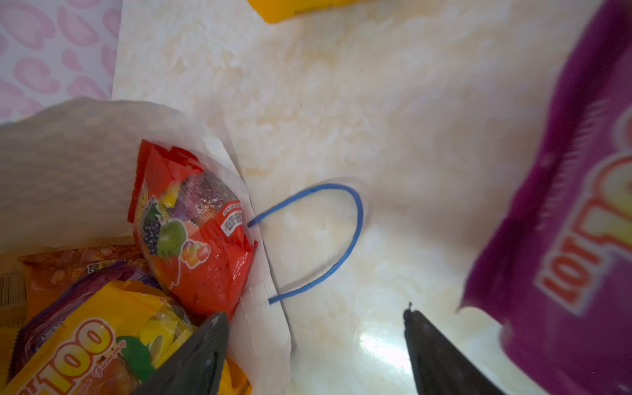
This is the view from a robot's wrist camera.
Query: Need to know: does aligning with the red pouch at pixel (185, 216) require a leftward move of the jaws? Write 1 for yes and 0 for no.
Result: 1
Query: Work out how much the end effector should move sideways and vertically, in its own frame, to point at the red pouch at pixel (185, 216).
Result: left 12.0 cm and down 2.1 cm
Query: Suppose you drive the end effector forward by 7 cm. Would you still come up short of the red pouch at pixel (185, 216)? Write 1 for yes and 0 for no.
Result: 1
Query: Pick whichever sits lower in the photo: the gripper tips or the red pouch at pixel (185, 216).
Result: the gripper tips
